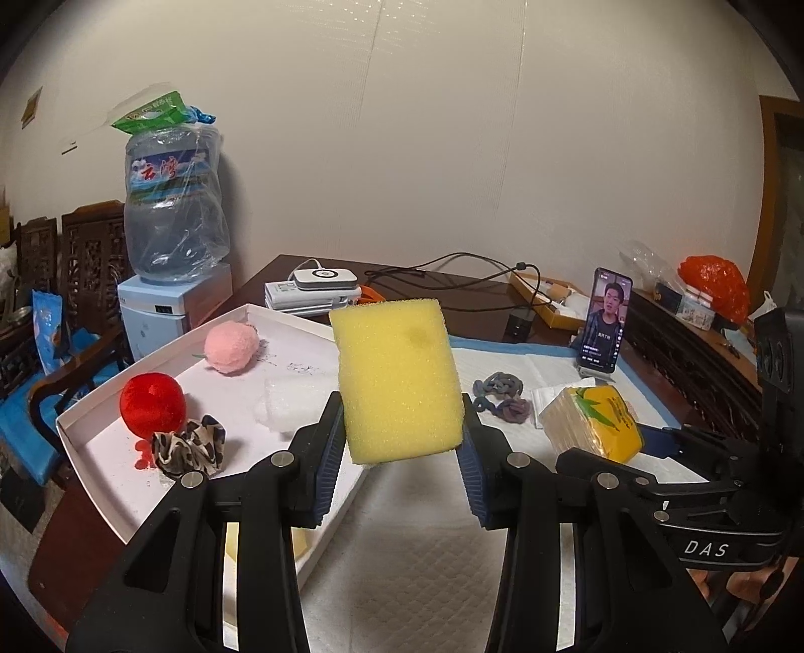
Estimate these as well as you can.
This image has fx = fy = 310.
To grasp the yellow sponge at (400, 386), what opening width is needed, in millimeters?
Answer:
41 millimeters.
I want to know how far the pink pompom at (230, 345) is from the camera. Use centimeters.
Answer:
29.8 centimeters.
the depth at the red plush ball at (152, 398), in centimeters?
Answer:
19.3 centimeters.
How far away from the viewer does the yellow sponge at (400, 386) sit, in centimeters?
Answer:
10.0 centimeters.
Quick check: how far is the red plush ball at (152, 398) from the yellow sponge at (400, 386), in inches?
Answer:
9.1 inches.
